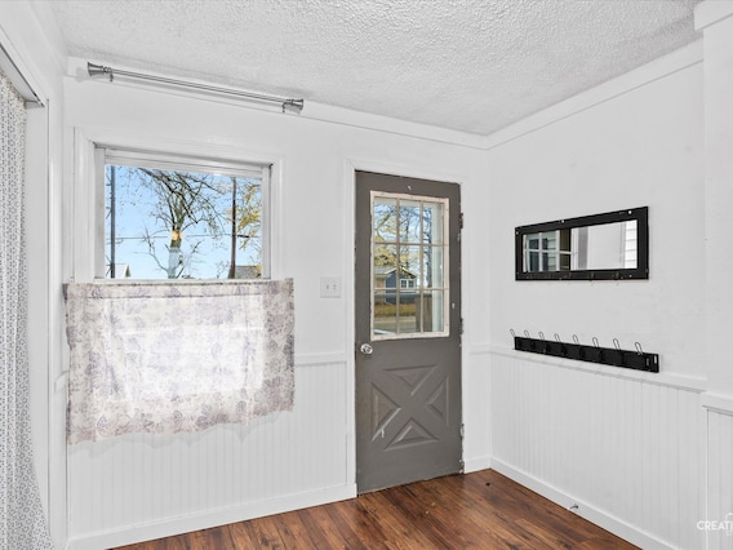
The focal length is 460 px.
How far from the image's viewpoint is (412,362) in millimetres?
3212

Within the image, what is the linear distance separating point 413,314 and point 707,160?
6.24ft

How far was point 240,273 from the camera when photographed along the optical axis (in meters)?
2.83

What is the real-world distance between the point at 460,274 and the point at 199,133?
6.45 ft

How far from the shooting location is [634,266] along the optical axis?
2.42 metres

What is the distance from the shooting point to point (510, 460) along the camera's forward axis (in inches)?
128

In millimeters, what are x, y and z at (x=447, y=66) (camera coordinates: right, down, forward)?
(426, -1095, 2414)

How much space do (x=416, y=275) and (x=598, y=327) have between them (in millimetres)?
1212

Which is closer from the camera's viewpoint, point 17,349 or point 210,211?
point 17,349

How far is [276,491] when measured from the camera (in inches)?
110

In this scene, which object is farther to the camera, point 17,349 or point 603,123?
point 603,123

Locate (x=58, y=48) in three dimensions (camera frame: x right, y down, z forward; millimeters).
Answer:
(-1414, -1043, 2179)

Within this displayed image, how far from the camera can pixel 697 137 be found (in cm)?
214

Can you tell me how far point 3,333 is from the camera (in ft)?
4.96

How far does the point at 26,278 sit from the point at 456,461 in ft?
9.23

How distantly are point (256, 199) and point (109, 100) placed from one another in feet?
2.96

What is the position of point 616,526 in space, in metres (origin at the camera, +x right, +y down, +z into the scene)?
(1.35, 1.36, 2.46)

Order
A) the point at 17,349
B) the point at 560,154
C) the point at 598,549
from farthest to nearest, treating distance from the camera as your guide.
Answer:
the point at 560,154 → the point at 598,549 → the point at 17,349

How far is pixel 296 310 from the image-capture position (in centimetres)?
286

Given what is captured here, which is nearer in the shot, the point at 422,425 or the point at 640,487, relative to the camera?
the point at 640,487

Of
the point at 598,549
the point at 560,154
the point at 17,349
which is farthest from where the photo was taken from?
the point at 560,154

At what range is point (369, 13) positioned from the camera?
1.95 meters

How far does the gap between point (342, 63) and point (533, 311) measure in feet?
6.41
